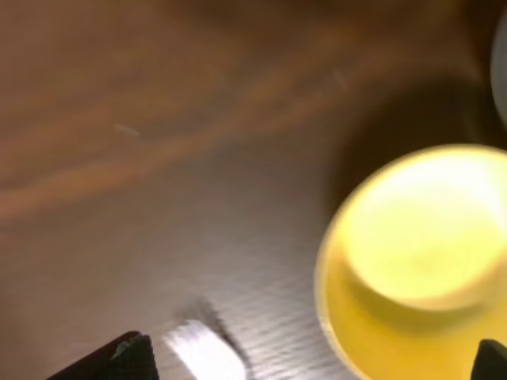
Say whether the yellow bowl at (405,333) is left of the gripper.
no
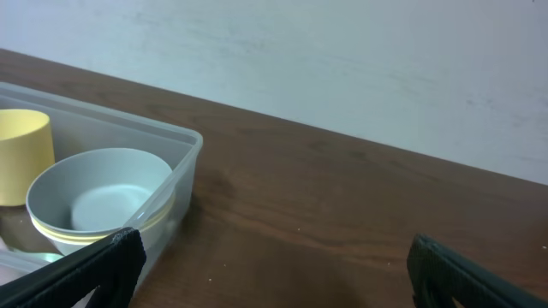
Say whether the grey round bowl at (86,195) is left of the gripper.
yes
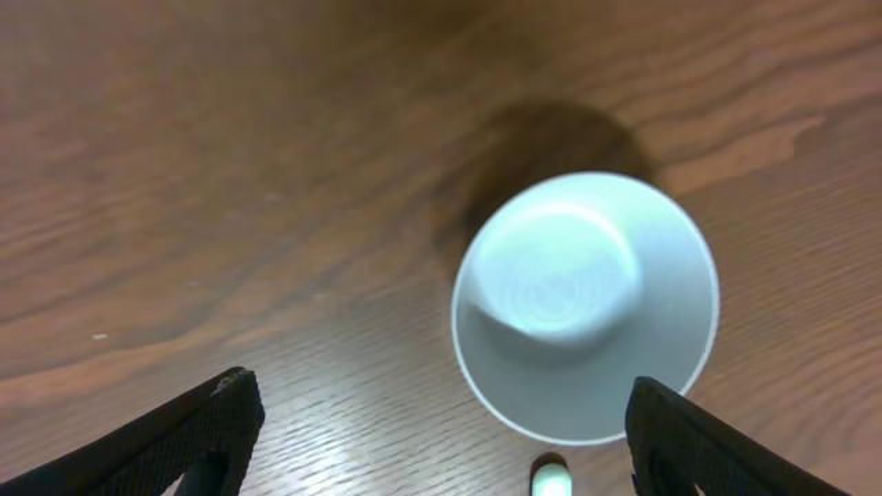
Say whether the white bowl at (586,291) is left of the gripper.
no
